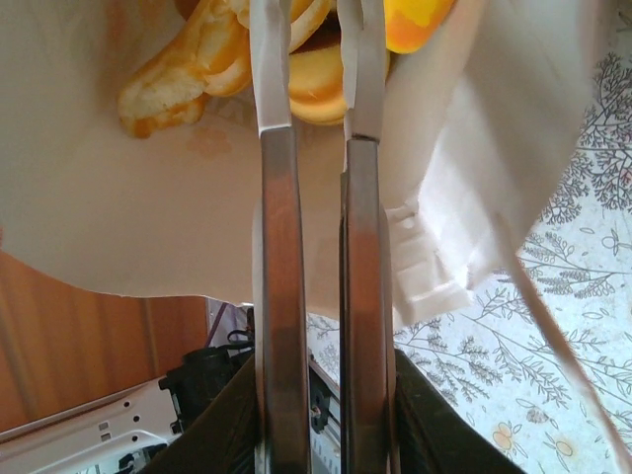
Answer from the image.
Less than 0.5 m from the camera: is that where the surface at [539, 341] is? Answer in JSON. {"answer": true}
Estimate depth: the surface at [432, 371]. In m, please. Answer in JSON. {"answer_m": 0.301}
